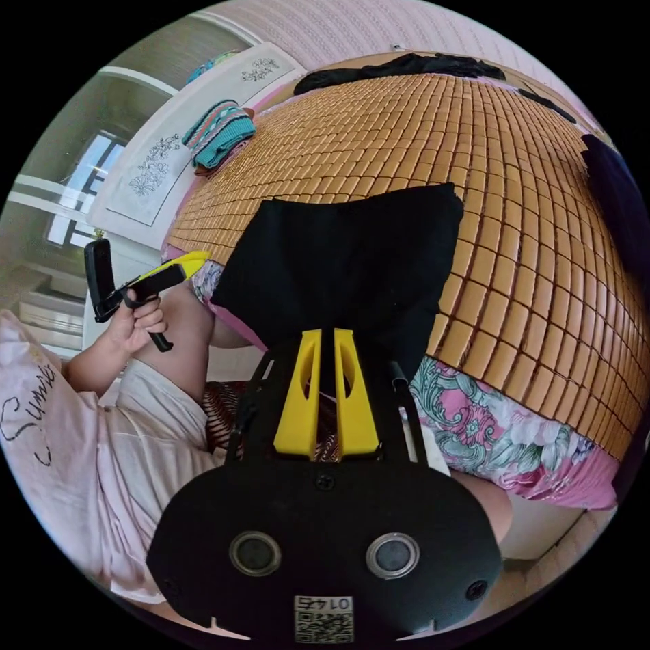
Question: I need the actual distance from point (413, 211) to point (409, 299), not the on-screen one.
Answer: About 3.6 inches, straight-line.

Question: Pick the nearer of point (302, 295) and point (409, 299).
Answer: It looks like point (409, 299) is nearer.

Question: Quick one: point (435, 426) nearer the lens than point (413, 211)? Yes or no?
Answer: Yes.

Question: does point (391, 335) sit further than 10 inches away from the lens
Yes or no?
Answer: No.

